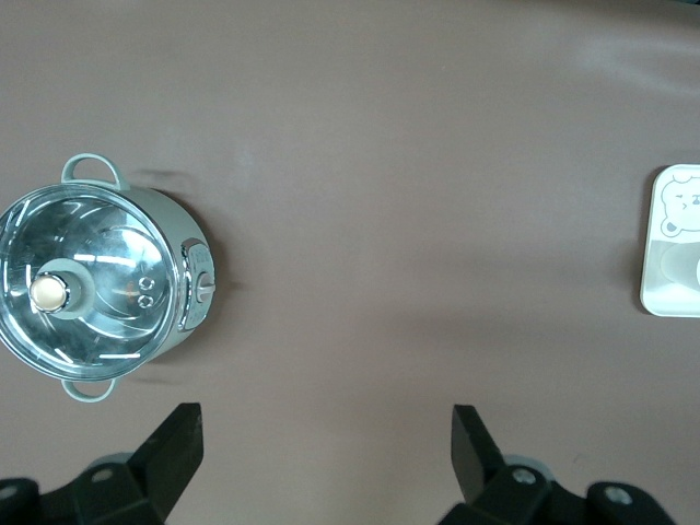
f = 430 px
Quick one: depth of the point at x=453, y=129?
60.7 centimeters, roughly.

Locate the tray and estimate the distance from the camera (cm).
x=669, y=246, 61.7 centimeters

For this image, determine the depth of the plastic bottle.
I can't spot any plastic bottle.

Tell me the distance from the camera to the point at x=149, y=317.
It's 56.9 centimeters away.

